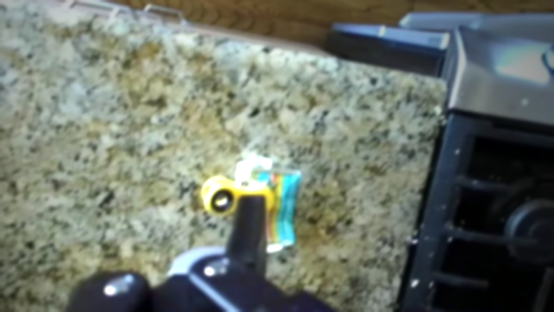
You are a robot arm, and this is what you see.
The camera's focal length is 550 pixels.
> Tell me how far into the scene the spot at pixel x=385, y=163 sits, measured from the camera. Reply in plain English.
Looking through the camera, the spot at pixel x=385, y=163 is about 59.7 cm away.
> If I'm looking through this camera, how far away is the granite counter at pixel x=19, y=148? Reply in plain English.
The granite counter at pixel x=19, y=148 lies at roughly 56.7 cm from the camera.
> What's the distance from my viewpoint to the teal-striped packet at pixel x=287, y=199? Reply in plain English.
The teal-striped packet at pixel x=287, y=199 has a depth from the camera of 58.6 cm.
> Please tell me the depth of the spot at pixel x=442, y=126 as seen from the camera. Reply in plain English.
In this image, the depth of the spot at pixel x=442, y=126 is roughly 58.9 cm.
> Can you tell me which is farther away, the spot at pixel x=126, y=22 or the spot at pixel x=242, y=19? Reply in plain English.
Of the spot at pixel x=126, y=22 and the spot at pixel x=242, y=19, the one farther from the camera is the spot at pixel x=242, y=19.
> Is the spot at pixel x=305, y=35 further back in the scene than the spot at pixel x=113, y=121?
Yes
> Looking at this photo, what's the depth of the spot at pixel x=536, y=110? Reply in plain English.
In camera coordinates, the spot at pixel x=536, y=110 has a depth of 57.0 cm.
